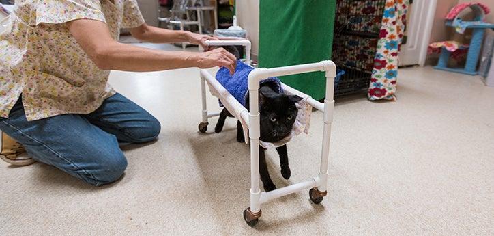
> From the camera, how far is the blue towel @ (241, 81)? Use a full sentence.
In camera coordinates, the blue towel @ (241, 81) has a depth of 103.1 cm.
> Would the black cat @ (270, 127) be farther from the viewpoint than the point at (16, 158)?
No.
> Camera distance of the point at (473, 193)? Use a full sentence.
From the viewpoint of this photo, the point at (473, 193) is 106.7 cm away.
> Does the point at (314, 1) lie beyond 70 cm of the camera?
Yes.
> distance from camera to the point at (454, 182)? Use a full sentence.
The point at (454, 182) lies at roughly 112.2 cm from the camera.
